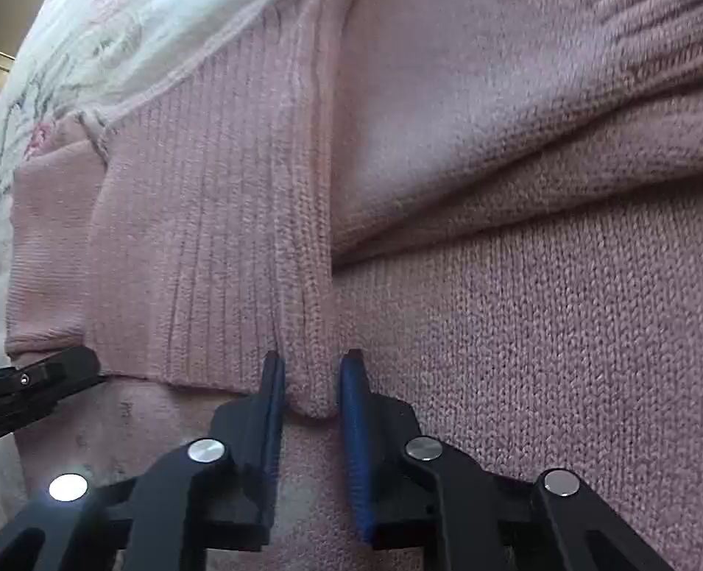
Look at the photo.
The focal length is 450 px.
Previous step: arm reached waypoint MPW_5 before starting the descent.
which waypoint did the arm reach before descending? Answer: The arm reached waypoint MPW_5.
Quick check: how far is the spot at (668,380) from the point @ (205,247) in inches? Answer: The Euclidean distance from the spot at (668,380) to the point @ (205,247) measures 6.0 in.
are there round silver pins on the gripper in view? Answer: Yes, there are round silver pins on the dark gripper linkages.
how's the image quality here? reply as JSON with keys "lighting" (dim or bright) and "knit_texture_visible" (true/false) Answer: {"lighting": "dim", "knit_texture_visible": true}
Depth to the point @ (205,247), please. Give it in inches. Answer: The camera sees the point @ (205,247) at a depth of 6.4 in.
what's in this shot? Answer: A dark gripper with its two fingers on either side of a fold in a pink knit garment, with a pale patterned fabric underneath at the upper left.
